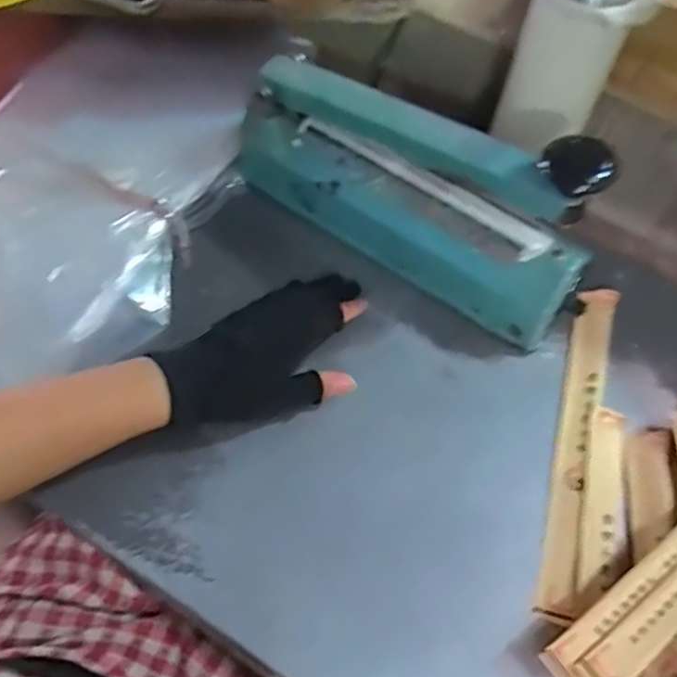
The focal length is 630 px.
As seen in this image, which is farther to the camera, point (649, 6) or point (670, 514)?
point (670, 514)

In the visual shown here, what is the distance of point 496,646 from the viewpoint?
429mm

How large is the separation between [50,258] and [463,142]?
33.4cm

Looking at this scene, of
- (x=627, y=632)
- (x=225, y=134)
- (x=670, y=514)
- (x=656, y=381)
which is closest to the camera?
(x=627, y=632)

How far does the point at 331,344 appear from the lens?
1.626 feet

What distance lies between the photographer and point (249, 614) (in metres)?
0.445

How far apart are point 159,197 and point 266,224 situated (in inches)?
3.67

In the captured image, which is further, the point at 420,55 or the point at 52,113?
the point at 52,113

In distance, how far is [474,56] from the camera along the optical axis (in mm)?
527

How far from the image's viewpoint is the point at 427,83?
0.546 meters

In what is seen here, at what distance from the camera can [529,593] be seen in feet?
1.439

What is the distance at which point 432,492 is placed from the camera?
47.8cm

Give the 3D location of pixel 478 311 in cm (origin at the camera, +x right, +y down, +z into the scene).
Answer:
(11.4, -2.2, 51.2)

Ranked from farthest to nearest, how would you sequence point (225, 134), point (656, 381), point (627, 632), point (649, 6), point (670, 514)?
point (225, 134) > point (656, 381) > point (670, 514) > point (627, 632) > point (649, 6)

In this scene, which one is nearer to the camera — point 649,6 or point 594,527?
point 649,6

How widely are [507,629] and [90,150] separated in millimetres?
508

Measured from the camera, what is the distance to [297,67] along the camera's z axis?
19.07 inches

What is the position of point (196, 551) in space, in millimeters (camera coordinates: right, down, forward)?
(-101, 152, 455)

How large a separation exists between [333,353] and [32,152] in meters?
0.320

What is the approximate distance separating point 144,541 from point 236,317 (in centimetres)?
17.6

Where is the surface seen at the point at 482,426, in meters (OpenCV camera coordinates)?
(0.112, 0.068, 0.489)

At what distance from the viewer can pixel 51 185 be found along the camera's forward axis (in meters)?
0.541

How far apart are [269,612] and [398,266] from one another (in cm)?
28.6
